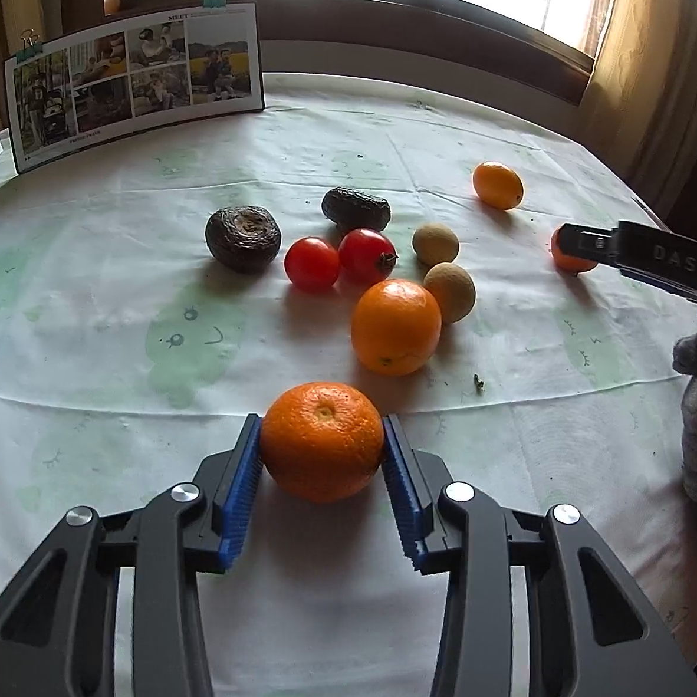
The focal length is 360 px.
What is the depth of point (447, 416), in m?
0.141
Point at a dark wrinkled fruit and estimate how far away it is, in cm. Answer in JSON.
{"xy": [242, 236], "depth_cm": 17.1}
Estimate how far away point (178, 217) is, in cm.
21.0
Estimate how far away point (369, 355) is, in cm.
13.8
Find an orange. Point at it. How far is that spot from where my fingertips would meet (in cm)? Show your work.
Where the fingertips would meet: at (319, 429), depth ≈ 13.1 cm
Orange: at (321, 433), depth ≈ 9.8 cm
Ahead = object depth − fingertip depth = 9.8 − 13.1 = -3.3 cm
Right of the fingertips ≈ 0.1 cm
Down from the fingertips ≈ -0.8 cm
Total distance = √(ahead² + right² + down²) = √((-3.3)² + 0.1² + (-0.8)²) = 3.4 cm
